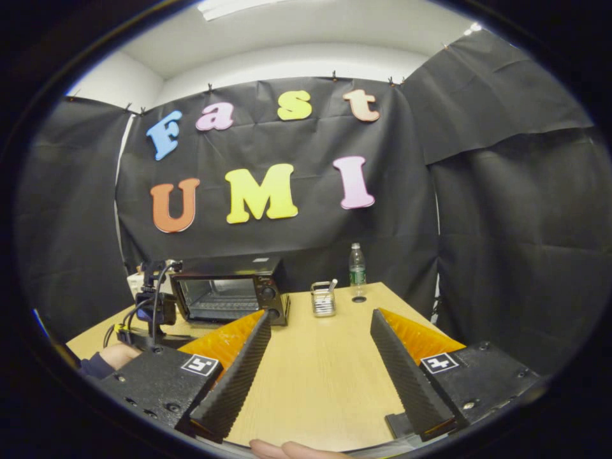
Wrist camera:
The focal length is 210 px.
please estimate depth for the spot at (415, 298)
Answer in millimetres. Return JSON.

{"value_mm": 951}

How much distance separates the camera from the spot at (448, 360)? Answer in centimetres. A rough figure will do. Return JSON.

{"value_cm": 6}

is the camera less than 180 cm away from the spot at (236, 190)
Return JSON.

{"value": true}

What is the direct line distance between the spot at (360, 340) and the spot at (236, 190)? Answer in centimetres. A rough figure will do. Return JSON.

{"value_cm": 88}

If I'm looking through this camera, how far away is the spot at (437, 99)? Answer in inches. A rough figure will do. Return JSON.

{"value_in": 27}

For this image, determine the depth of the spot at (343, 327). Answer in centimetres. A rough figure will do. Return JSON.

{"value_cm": 51}

